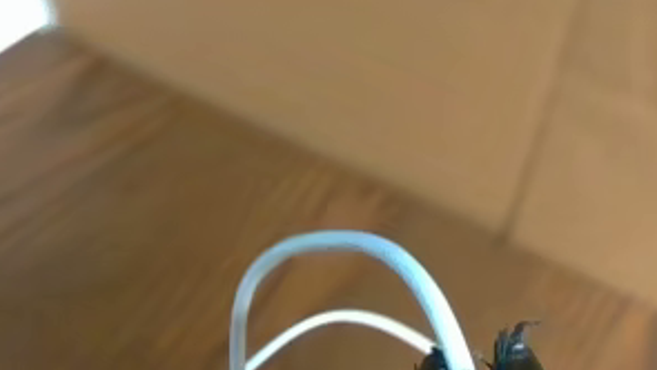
Which is more close to camera, point (x=234, y=168) or point (x=105, y=335)?
Answer: Point (x=105, y=335) is in front.
From the camera, how far is point (x=290, y=197)?
Answer: Close to 535 mm.
i need the depth for point (x=279, y=117)
Answer: About 565 mm from the camera.
